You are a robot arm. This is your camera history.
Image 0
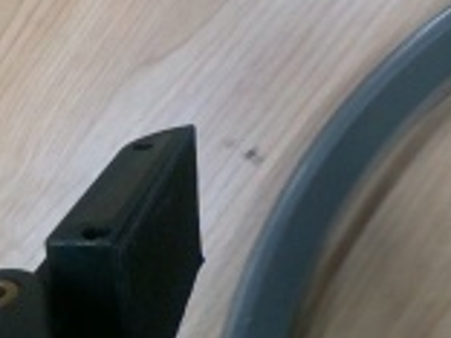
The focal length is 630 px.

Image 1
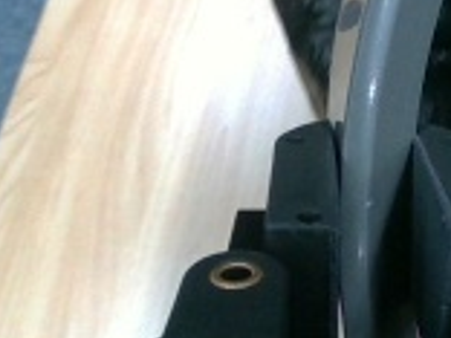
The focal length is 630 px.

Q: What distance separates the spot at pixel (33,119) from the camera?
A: It's roughly 54.5 cm from the lens.
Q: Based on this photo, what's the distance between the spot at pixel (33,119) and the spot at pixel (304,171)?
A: Approximately 48.6 cm.
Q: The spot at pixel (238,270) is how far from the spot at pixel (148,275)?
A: ~41.4 cm
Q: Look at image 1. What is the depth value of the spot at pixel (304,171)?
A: Its depth is about 9.0 cm.
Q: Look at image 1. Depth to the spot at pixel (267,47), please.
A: It's 50.5 cm away.
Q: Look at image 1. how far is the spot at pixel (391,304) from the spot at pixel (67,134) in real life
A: It comes to 46.6 cm.
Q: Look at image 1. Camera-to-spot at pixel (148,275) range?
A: Roughly 48.1 cm.
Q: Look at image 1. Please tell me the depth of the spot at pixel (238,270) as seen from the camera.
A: About 7.6 cm from the camera.
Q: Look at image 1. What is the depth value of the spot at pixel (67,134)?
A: Estimated at 53.3 cm.
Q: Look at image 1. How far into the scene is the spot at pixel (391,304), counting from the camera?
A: Roughly 9.4 cm.
